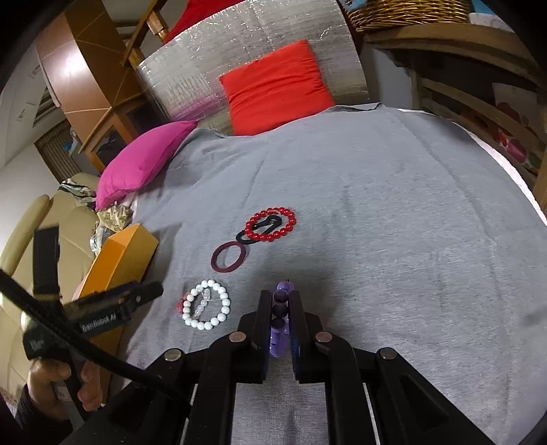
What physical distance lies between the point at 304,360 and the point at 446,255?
7.58 inches

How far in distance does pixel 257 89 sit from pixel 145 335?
857mm

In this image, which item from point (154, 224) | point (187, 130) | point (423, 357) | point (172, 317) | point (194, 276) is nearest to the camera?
point (423, 357)

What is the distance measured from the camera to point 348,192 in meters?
0.275

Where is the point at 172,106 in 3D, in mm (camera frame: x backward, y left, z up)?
(-818, 536, 691)

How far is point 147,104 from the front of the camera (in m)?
0.783

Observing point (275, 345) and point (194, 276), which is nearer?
point (275, 345)

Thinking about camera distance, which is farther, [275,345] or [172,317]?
[172,317]

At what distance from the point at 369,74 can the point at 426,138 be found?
67.7 centimetres

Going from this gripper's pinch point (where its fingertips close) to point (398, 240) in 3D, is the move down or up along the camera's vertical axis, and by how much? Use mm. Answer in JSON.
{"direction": "up", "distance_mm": 38}

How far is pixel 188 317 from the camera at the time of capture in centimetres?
23.7

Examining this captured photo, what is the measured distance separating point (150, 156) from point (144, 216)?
0.623 feet

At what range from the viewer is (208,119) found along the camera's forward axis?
0.902 meters

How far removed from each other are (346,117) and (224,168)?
1.166ft

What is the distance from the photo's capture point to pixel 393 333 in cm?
14.7

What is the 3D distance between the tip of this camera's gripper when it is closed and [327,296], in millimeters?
82

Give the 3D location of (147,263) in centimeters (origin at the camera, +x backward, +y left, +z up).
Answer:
(-36.3, 26.1, -4.4)

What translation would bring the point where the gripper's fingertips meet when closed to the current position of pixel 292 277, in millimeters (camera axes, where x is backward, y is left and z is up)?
(-94, -15, -2)

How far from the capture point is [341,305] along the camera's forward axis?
183mm

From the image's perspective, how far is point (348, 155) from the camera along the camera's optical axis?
0.333 metres

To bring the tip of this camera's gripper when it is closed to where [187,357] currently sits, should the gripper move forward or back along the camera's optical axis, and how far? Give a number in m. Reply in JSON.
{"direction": "back", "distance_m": 0.061}

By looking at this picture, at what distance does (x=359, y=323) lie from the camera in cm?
16.5

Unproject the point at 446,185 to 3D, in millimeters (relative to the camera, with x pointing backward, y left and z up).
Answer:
(-213, -234, 78)

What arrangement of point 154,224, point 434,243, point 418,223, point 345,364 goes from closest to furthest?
point 345,364, point 434,243, point 418,223, point 154,224

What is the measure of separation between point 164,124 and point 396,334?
4.102 feet

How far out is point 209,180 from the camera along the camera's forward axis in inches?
20.06

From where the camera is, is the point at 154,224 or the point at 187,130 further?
the point at 187,130
